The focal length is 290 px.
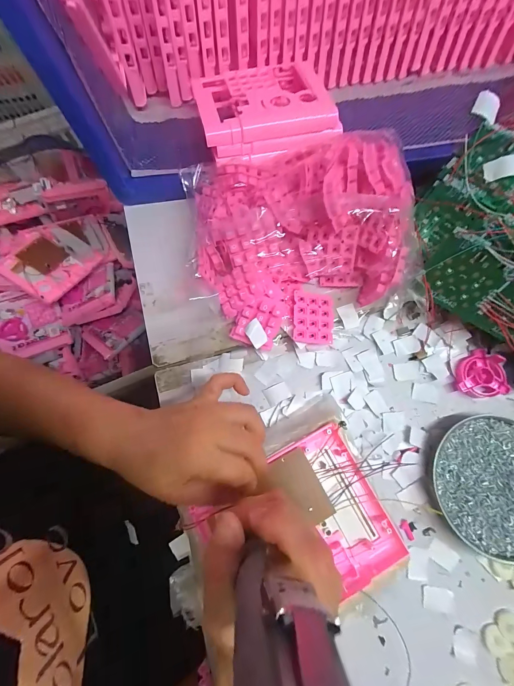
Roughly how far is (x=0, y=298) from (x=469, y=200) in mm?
860

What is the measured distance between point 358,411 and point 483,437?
13.2cm

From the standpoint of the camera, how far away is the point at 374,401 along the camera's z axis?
0.34 meters

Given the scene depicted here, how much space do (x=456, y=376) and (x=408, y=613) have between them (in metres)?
0.25

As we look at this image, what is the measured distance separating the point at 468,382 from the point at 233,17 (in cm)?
51.5

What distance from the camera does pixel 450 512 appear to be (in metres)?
0.30

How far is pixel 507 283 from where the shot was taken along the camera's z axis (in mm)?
285

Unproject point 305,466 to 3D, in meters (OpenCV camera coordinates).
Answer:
(0.049, 0.124, 0.293)

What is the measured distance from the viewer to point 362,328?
359 mm

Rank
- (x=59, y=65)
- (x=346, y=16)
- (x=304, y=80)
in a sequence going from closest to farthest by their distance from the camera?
(x=59, y=65)
(x=346, y=16)
(x=304, y=80)

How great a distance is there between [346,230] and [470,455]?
28.0 centimetres

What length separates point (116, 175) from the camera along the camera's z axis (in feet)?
1.25

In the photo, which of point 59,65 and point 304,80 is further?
point 304,80

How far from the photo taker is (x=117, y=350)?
66.8 cm

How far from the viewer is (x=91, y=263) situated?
681mm

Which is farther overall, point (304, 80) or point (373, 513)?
point (304, 80)

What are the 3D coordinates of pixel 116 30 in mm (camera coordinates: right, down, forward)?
(-166, -370, 345)

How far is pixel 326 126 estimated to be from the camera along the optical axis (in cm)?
35.4

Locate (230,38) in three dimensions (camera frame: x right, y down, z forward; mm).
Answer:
(-34, -389, 372)

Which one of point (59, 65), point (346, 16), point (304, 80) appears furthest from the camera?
point (304, 80)

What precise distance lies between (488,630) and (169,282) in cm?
49.2

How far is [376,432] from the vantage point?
1.075 feet

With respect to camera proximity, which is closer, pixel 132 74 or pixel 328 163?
pixel 328 163
